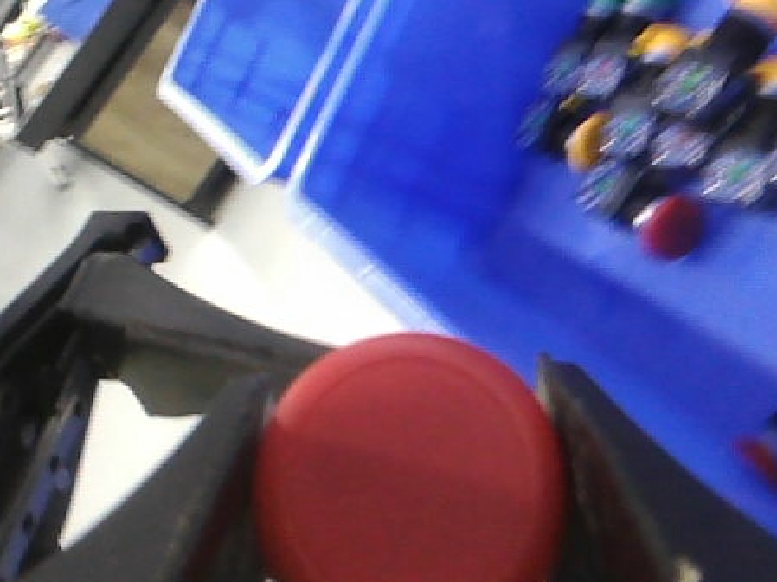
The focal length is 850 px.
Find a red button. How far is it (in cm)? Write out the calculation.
Position in the image: (412, 470)
Edges: (256, 485), (563, 485)
Apparent size = 563 − 256 = 307 px
Real size ≈ 3.5 cm
Distance = focal length × real size ÷ apparent size = 850 × 3.5 ÷ 307 = 9.7 cm
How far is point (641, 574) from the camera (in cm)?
7.5
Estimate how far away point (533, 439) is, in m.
0.102
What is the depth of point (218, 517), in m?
0.085
